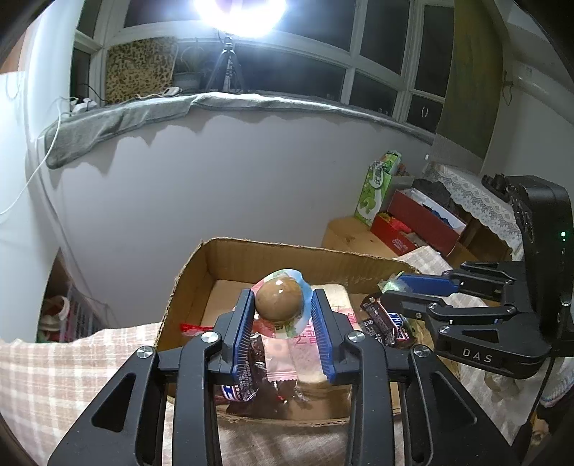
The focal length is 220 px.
is the cardboard box @ (250, 256) more distant from the lens than the packaged brown egg @ (278, 300)
Yes or no? -> Yes
What is the Euclidean distance between the packaged brown egg @ (278, 300) and the cardboard box @ (250, 256)? -> Roughly 13.4 centimeters
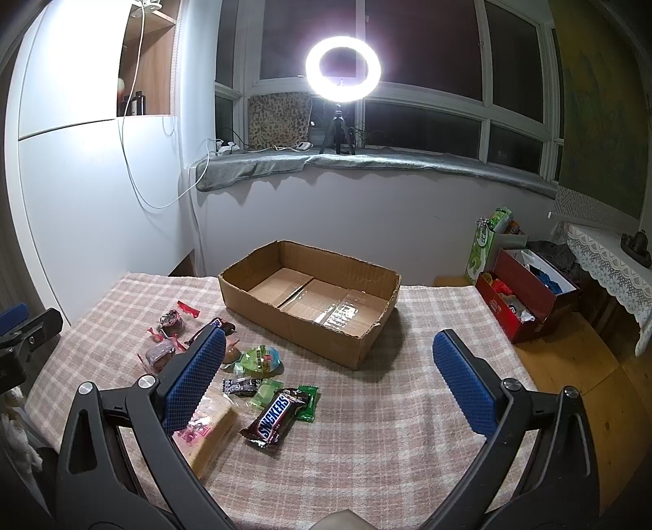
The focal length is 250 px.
is the checked cloth @ (387, 428) more distant from the lens than the spot at pixel (392, 77)
Yes or no? -> No
What is the Euclidean distance between the checked cloth @ (387, 428) and the spot at pixel (301, 285)? -> Roughly 29.8 centimeters
